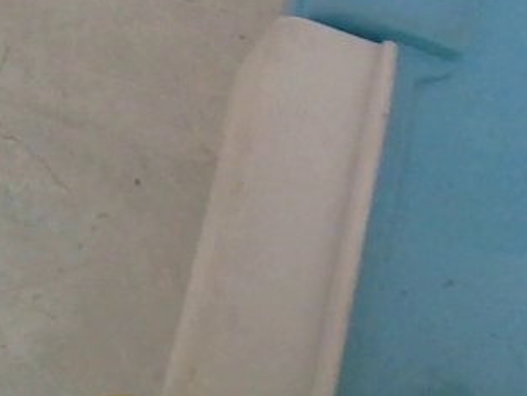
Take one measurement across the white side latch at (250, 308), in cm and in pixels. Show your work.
Actual span ≈ 2.1 cm
Opposite edges: (185, 296), (345, 327)
Span in pixels = √((345 - 185)² + (327 - 296)²) = 163 px
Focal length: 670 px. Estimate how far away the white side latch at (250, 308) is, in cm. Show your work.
Depth = focal length × actual span / span in pixels = 670 × 2.1 / 163 = 8.6 cm
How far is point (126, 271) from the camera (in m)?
0.250
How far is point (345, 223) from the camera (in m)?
0.090
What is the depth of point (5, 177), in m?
0.242
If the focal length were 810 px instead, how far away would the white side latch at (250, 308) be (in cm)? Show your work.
Depth = focal length × actual span / span in pixels = 810 × 2.1 / 163 = 10.4 cm
